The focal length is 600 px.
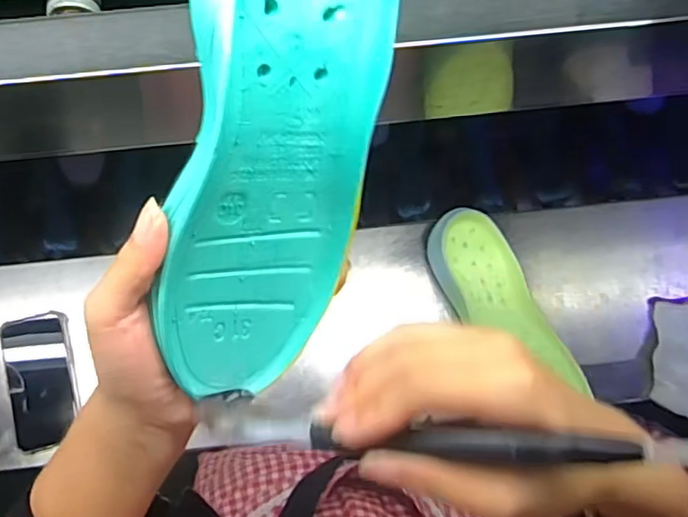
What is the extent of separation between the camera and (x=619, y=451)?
0.711 feet

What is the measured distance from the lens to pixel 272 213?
0.257m

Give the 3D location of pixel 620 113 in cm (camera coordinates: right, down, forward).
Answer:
(37.5, -20.0, 86.6)

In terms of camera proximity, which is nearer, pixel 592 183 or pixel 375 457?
pixel 375 457

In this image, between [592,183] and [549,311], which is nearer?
[549,311]

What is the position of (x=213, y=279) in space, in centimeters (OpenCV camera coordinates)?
(-5.8, 0.9, 25.8)

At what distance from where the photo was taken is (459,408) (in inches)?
8.91

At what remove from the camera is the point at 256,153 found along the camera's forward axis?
23.7cm

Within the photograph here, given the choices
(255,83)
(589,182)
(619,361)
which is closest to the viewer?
(255,83)

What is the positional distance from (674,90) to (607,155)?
0.117 meters

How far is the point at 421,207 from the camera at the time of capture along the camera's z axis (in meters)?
0.832

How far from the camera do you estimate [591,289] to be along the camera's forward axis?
77.7 centimetres

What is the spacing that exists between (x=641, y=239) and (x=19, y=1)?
0.742m

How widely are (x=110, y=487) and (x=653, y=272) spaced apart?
2.365 ft

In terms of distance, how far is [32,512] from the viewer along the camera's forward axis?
284 millimetres

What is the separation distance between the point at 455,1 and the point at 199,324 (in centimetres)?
23.0

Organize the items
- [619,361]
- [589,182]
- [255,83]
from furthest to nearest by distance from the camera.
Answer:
[589,182]
[619,361]
[255,83]

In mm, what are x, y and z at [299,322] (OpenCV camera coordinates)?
(-22, 31, 286)

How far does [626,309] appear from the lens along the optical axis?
2.541 ft

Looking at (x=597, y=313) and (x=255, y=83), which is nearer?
(x=255, y=83)

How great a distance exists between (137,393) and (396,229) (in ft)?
1.794

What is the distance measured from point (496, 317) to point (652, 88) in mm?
406

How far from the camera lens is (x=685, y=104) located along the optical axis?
0.945 meters
